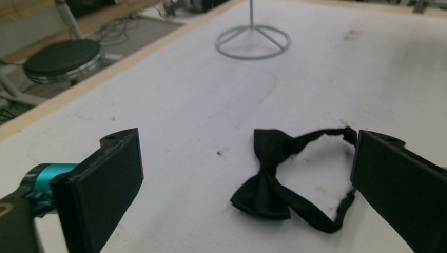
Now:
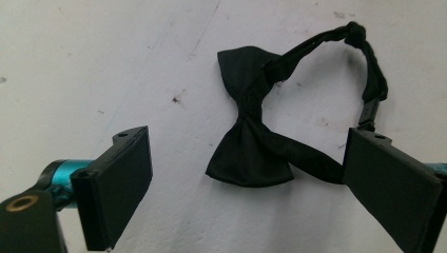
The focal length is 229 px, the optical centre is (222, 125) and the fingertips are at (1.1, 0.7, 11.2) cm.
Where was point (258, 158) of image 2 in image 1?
[268, 198]
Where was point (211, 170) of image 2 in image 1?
[233, 199]
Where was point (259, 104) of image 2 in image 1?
[275, 165]
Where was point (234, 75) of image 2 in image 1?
[262, 144]
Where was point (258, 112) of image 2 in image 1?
[274, 169]
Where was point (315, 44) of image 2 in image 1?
[319, 134]
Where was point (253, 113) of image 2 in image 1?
[270, 169]
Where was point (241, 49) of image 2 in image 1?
[271, 130]
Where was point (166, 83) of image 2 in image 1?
[215, 142]
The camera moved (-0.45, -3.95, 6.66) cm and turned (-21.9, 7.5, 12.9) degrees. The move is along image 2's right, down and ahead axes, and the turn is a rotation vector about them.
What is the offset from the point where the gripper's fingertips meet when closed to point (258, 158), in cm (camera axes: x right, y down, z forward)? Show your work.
In image 1: (268, 198)
Lens distortion: small
Without the rotation = (268, 198) rotated by (21.9, -7.5, -12.9) degrees = (241, 100)
Parallax in y = 100 - 158 = -58 px
Pixels from centre = 100 - 125 = -25 px
Depth = (focal length * move down - pixels from centre * move ahead) / parallax = (229 * (-3.95) - (-25) * 6.66) / (-58) = (-904.55 - (-166.5)) / (-58) = -738.05 / (-58) = 12.7 cm
Right of the camera = (x - centre x) * depth / focal length = (258 - 222) * 12.7 / 229 = 2.0 cm
Down from the camera = (y - centre y) * depth / focal length = (158 - 125) * 12.7 / 229 = 1.8 cm
Offset = (right, down, depth) - fingertips = (2.0, 1.8, 12.7) - (1.1, 0.7, 11.2) = (0.9, 1.1, 1.5) cm
Between the fingers? maybe
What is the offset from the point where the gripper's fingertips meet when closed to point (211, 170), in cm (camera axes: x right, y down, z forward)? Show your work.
In image 1: (233, 199)
Lens distortion: small
Without the rotation = (233, 199) rotated by (21.9, -7.5, -12.9) degrees = (209, 109)
Parallax in y = 109 - 170 = -61 px
Pixels from centre = 109 - 125 = -16 px
Depth = (focal length * move down - pixels from centre * move ahead) / parallax = (229 * (-3.95) - (-16) * 6.66) / (-61) = (-904.55 - (-106.56)) / (-61) = -797.99 / (-61) = 13.1 cm
Right of the camera = (x - centre x) * depth / focal length = (211 - 222) * 13.1 / 229 = -0.6 cm
Down from the camera = (y - centre y) * depth / focal length = (170 - 125) * 13.1 / 229 = 2.6 cm
Offset = (right, down, depth) - fingertips = (-0.6, 2.6, 13.1) - (1.1, 0.7, 11.2) = (-1.7, 1.9, 1.9) cm
Between the fingers? no
